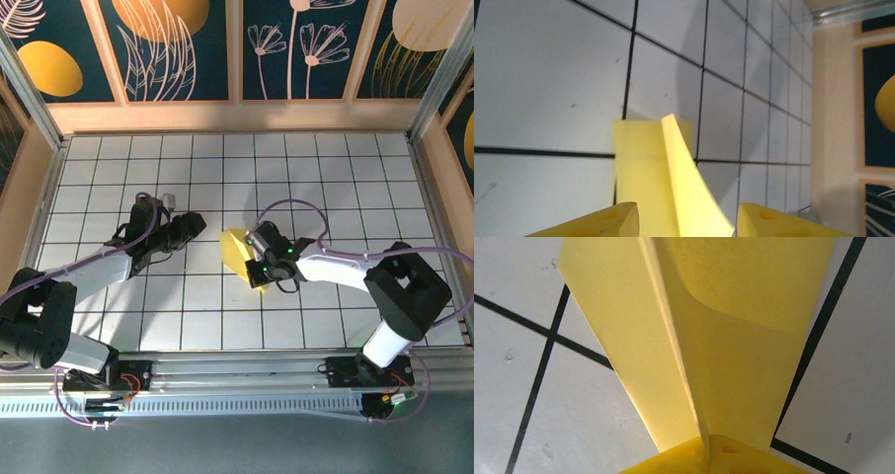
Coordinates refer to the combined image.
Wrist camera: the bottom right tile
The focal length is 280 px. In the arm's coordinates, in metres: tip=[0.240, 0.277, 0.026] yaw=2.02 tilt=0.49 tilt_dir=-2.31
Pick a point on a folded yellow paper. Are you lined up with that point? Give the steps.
Folded yellow paper: at (745, 259)
Going straight down, the gripper lands at: (716, 437)
Gap right in the image ≈ 0.012 m
Gap up in the image ≈ 0.066 m
Image right, in the arm's axes = (cos(yaw), sin(yaw)) = (cos(2.02), sin(2.02)) = (-0.434, 0.901)
Image up, in the arm's axes = (-sin(yaw), cos(yaw)) = (-0.901, -0.434)
Move = gap right * image right + gap up * image up = 0.012 * (-0.434, 0.901) + 0.066 * (-0.901, -0.434) = (-0.065, -0.018) m
Goal = tip + move = (0.240, 0.277) + (-0.065, -0.018) = (0.175, 0.259) m
Length of the move = sqrt((-0.065)^2 + (-0.018)^2) = 0.067 m
Lined up (within 0.02 m)? 0.067 >= 0.02, so no
